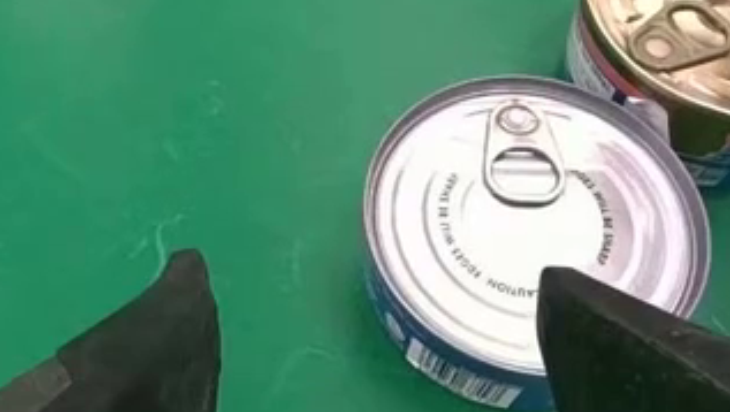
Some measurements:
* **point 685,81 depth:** 0.206 meters.
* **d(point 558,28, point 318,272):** 0.128 meters.
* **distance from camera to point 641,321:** 0.086 meters.
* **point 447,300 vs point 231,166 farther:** Point 231,166.
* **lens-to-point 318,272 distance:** 0.217 meters.
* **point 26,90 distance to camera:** 0.247 meters.
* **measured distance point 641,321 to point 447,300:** 0.098 meters.
